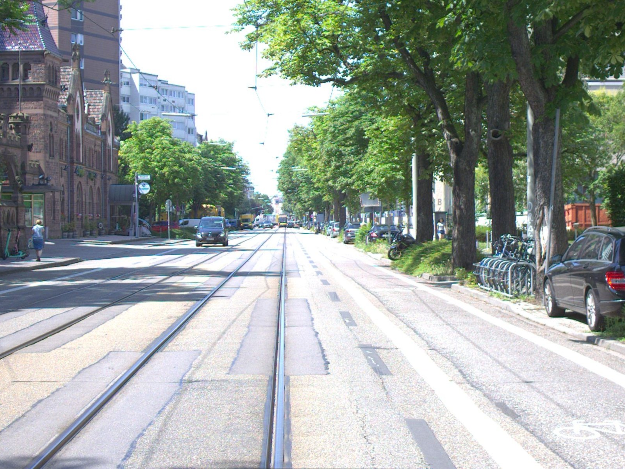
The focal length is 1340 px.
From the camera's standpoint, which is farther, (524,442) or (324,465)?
(524,442)

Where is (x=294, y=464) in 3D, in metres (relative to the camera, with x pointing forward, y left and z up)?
(8.24, 0.11, -1.41)

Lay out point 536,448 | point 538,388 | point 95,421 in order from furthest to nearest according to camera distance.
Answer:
point 538,388 > point 95,421 > point 536,448

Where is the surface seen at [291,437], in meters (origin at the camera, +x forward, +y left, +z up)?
(9.23, 0.14, -1.39)

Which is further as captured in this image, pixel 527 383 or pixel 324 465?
pixel 527 383

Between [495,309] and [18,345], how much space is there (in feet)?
31.6

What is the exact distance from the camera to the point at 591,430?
32.1ft

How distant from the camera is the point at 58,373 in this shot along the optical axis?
13.0 metres

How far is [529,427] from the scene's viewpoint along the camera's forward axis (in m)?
10.1

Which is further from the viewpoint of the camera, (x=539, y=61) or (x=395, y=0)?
(x=395, y=0)

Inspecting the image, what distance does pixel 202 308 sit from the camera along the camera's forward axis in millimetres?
22564

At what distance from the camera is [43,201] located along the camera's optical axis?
68.5 m

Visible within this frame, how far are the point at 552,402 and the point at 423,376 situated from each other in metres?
1.97

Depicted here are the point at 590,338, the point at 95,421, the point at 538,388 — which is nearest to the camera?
the point at 95,421

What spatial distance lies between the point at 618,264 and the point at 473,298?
350 inches

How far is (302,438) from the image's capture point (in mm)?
9351

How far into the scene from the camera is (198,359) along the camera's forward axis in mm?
14390

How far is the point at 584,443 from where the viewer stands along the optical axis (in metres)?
9.20

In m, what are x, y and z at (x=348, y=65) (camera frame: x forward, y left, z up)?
(46.17, -1.23, 5.78)

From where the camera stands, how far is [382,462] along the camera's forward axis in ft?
27.5

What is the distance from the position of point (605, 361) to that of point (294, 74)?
26.2 metres

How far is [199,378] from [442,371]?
2475mm

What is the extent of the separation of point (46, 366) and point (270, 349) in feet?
9.41
